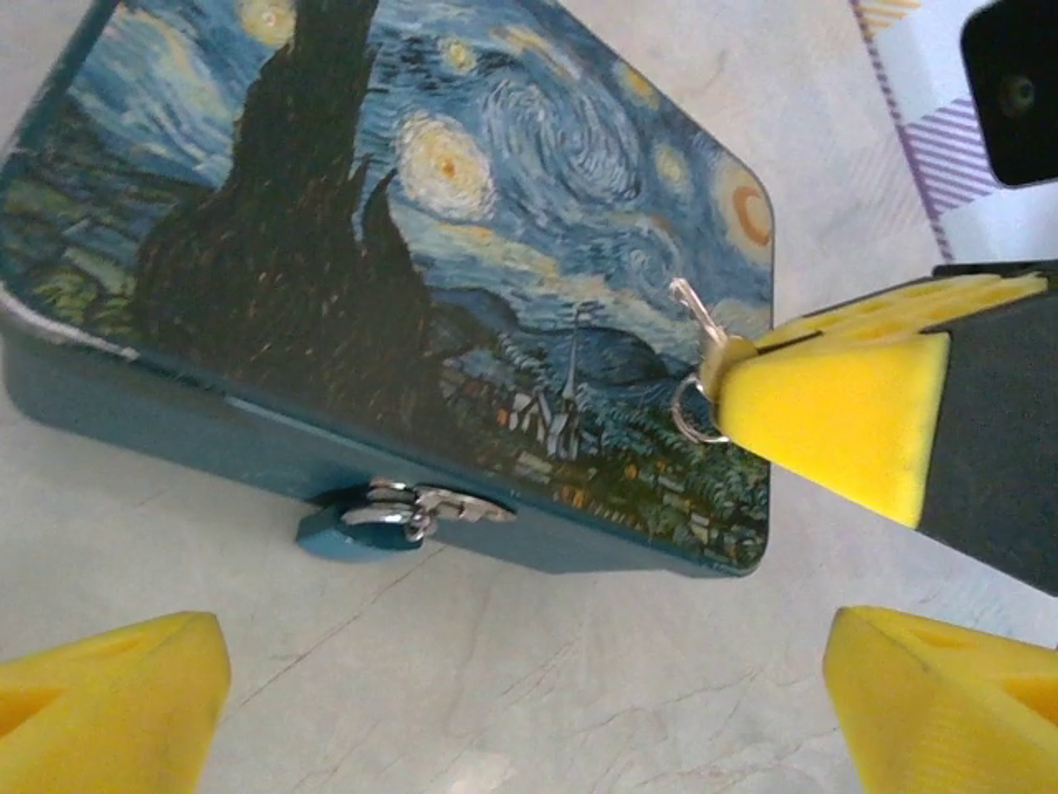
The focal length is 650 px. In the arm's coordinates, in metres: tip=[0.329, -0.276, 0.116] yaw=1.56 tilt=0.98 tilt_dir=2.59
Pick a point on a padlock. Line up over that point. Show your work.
Padlock: at (394, 513)
Spot straight below the gripper: (294, 638)
Error right in the image ≈ 0.005 m
Error up in the image ≈ 0.026 m
Image right, in the arm's axes = (cos(yaw), sin(yaw)) = (cos(1.56), sin(1.56)) = (0.011, 1.000)
Image up, in the arm's axes = (-sin(yaw), cos(yaw)) = (-1.000, 0.011)
Move = error right * image right + error up * image up = 0.005 * (0.011, 1.000) + 0.026 * (-1.000, 0.011) = (-0.026, 0.005) m
New position = tip + move = (0.329, -0.276) + (-0.026, 0.005) = (0.303, -0.271) m
Length of the move = sqrt((-0.026)^2 + 0.005^2) = 0.026 m
Lined up to begin with (within 0.02 m)? 0.026 >= 0.02, so no
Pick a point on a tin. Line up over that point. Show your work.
Tin: at (496, 215)
Spot straight below the gripper: (294, 638)
Error right in the image ≈ 0.007 m
Error up in the image ≈ 0.084 m
Image right, in the arm's axes = (cos(yaw), sin(yaw)) = (cos(1.56), sin(1.56)) = (0.011, 1.000)
Image up, in the arm's axes = (-sin(yaw), cos(yaw)) = (-1.000, 0.011)
Move = error right * image right + error up * image up = 0.007 * (0.011, 1.000) + 0.084 * (-1.000, 0.011) = (-0.084, 0.008) m
New position = tip + move = (0.329, -0.276) + (-0.084, 0.008) = (0.245, -0.268) m
Length of the move = sqrt((-0.084)^2 + 0.008^2) = 0.084 m
Lined up to begin with (within 0.02 m)? 0.084 >= 0.02, so no
